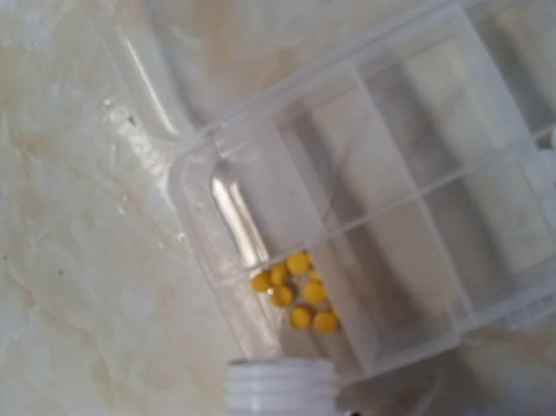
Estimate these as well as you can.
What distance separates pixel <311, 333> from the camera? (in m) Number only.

0.117

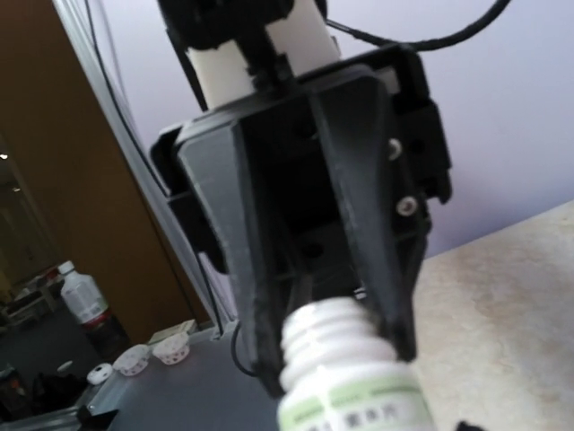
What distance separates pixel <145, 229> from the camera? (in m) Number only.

1.232

